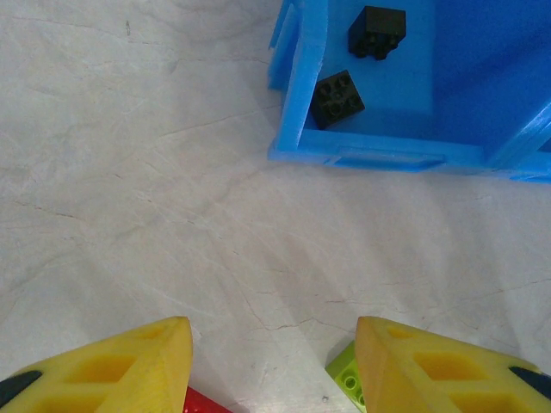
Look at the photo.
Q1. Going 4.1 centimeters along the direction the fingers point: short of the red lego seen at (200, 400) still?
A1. yes

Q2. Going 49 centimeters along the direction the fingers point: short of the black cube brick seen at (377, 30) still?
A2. no

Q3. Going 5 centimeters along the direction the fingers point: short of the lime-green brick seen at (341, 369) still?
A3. yes

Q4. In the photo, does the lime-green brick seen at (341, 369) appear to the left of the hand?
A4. no

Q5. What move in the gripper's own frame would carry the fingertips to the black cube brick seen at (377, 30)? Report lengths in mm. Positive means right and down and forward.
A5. +76, -81, +201

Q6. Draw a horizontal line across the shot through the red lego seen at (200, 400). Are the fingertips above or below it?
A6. above

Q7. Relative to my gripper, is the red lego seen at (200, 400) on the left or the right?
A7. left

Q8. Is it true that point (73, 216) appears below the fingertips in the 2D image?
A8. no

